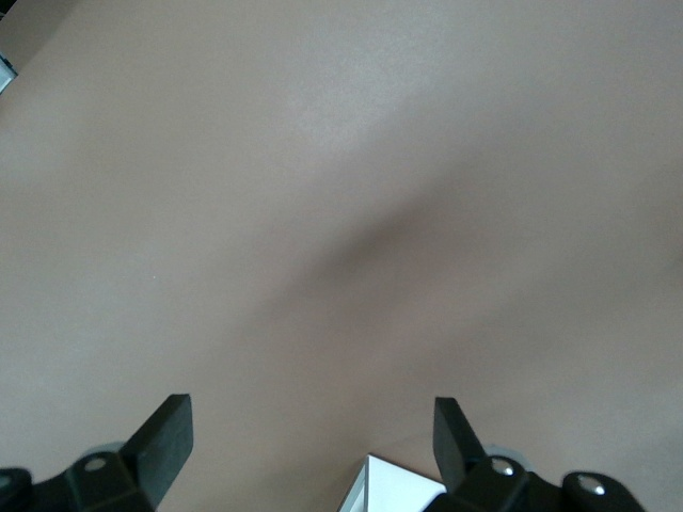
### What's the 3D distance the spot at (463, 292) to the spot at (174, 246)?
~31.3 centimetres

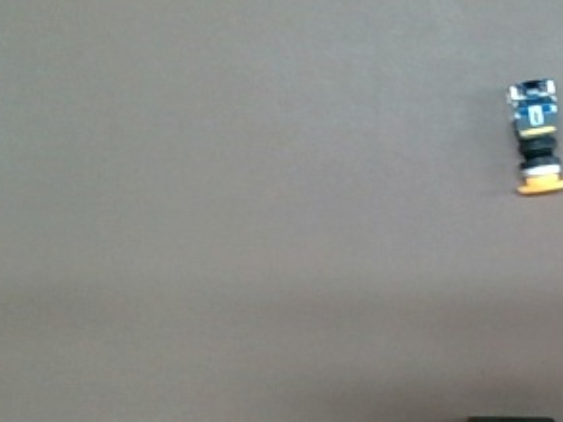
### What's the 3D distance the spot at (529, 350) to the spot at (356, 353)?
~14.0 centimetres

